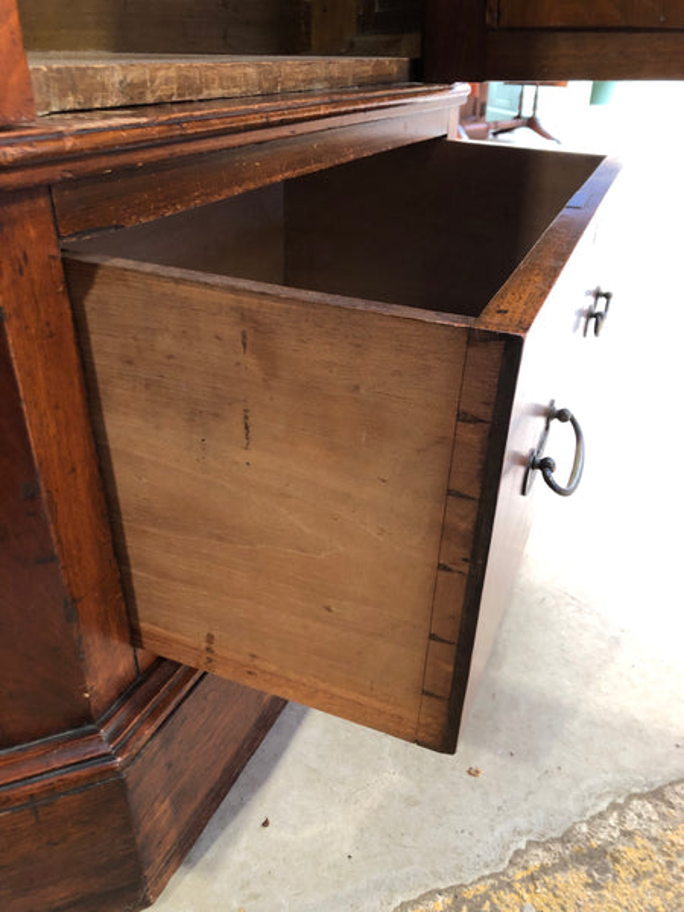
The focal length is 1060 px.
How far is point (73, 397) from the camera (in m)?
1.134
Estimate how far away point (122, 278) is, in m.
1.061
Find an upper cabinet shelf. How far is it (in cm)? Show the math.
Pixel: (193, 76)
Opposite edges: (32, 82), (406, 70)
Size in pixels = sqrt((406 - 32)**2 + (82 - 70)**2) = 374 px
True size ~ 42.0 cm
Depth = focal length * true size / size in pixels = 1060 * 42.0 / 374 = 119.0 cm
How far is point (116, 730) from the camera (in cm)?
131.9
